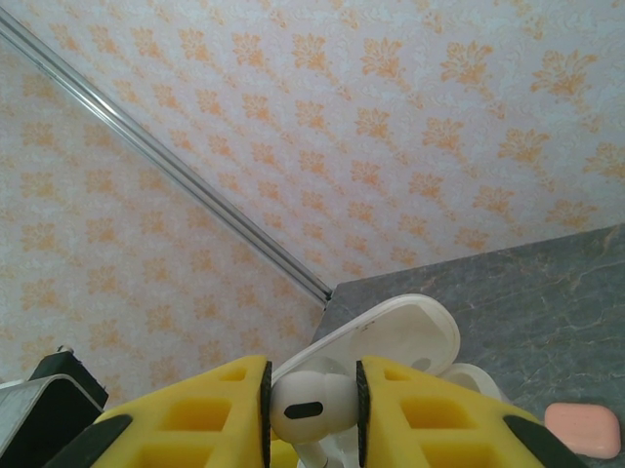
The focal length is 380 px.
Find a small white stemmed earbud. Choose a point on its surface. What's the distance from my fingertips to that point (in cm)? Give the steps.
Where the fingertips would meet: pixel (317, 374), depth ≈ 9.3 cm
Small white stemmed earbud: pixel (313, 404), depth ≈ 8.2 cm
Forward = object depth - fingertip depth = 8.2 - 9.3 = -1.1 cm
Right of the fingertips ≈ -0.1 cm
Down from the fingertips ≈ 0.2 cm
Straight-line distance = √(forward² + right² + down²) = √((-1.1)² + (-0.1)² + 0.2²) = 1.1 cm
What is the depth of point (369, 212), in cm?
66.6
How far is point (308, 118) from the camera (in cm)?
56.7
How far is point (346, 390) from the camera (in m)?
0.09
